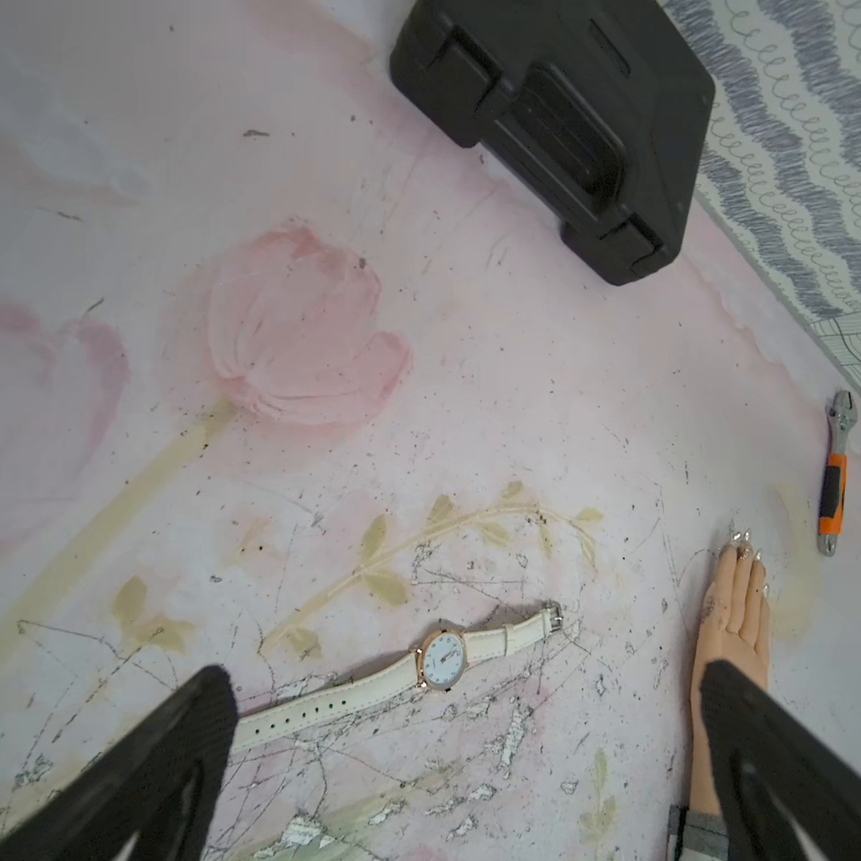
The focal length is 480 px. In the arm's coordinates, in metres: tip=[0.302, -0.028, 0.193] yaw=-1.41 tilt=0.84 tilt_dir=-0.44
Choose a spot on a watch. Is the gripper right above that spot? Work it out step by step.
Watch: pixel (450, 650)
Where the gripper would land: (277, 588)
Gap right in the image ≈ 0.098 m
Gap up in the image ≈ -0.038 m
Image right, in the arm's axes = (cos(yaw), sin(yaw)) = (cos(-1.41), sin(-1.41)) = (0.160, -0.987)
Image up, in the arm's axes = (-sin(yaw), cos(yaw)) = (0.987, 0.160)
Move = gap right × image right + gap up × image up = 0.098 × (0.160, -0.987) + (-0.038) × (0.987, 0.160) = (-0.022, -0.103) m
New position = tip + move = (0.302, -0.028) + (-0.022, -0.103) = (0.280, -0.131) m
Length of the move = √((-0.022)² + (-0.103)²) = 0.105 m
Lined up (within 0.02 m)? 0.105 ≥ 0.02, so no
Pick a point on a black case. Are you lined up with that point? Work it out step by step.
Black case: pixel (579, 85)
Where the gripper would land: (277, 588)
Gap right in the image ≈ 0.149 m
Gap up in the image ≈ 0.290 m
Image right, in the arm's axes = (cos(yaw), sin(yaw)) = (cos(-1.41), sin(-1.41)) = (0.160, -0.987)
Image up, in the arm's axes = (-sin(yaw), cos(yaw)) = (0.987, 0.160)
Move = gap right × image right + gap up × image up = 0.149 × (0.160, -0.987) + 0.290 × (0.987, 0.160) = (0.310, -0.101) m
New position = tip + move = (0.302, -0.028) + (0.310, -0.101) = (0.612, -0.129) m
Length of the move = √(0.310² + (-0.101)²) = 0.326 m
Lined up (within 0.02 m)? 0.326 ≥ 0.02, so no
